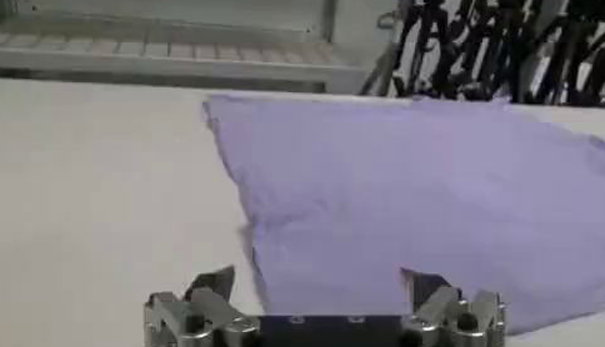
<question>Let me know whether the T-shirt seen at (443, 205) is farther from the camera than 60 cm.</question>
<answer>no</answer>
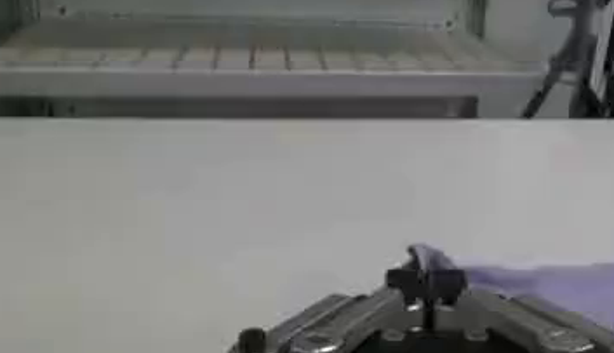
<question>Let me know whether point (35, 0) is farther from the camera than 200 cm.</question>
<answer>no</answer>
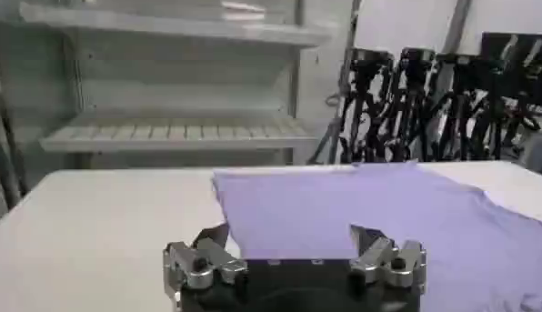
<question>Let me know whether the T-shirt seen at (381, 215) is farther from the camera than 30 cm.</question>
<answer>yes</answer>
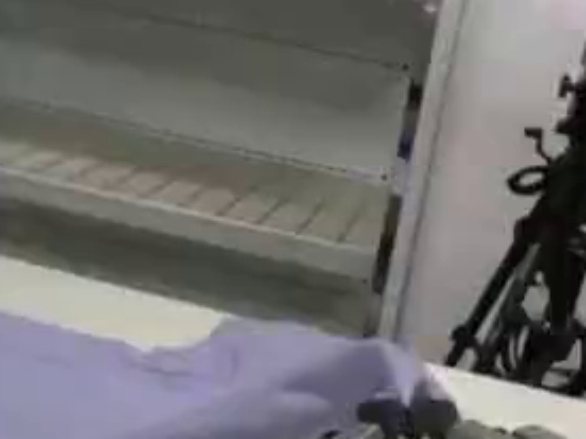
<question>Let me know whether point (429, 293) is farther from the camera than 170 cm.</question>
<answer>no</answer>
